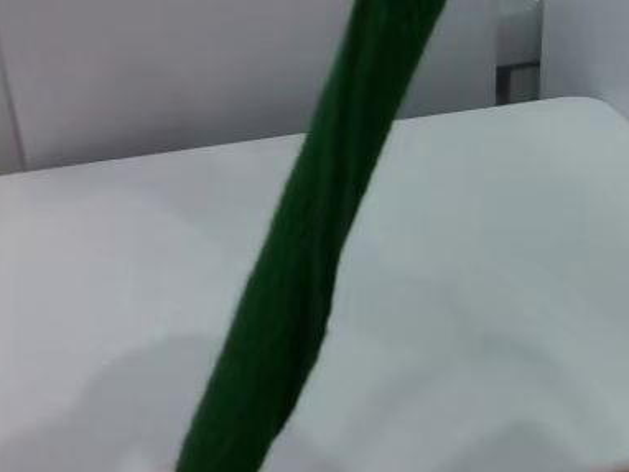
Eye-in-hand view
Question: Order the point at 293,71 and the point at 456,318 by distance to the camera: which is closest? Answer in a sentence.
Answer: Out of the point at 293,71 and the point at 456,318, closest to the camera is the point at 456,318.

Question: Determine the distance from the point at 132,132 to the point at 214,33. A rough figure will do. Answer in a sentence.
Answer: The segment joining the point at 132,132 and the point at 214,33 has a length of 9 cm.

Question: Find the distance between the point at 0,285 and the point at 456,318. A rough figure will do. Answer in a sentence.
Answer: The estimated distance from the point at 456,318 to the point at 0,285 is 26 cm.

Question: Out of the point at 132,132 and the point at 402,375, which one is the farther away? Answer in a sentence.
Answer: Of the point at 132,132 and the point at 402,375, the one sitting further away is the point at 132,132.

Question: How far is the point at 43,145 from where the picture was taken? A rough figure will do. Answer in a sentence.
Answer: In camera coordinates, the point at 43,145 has a depth of 73 cm.

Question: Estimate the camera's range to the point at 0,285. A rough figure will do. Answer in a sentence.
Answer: By my estimate, the point at 0,285 is 58 cm from the camera.

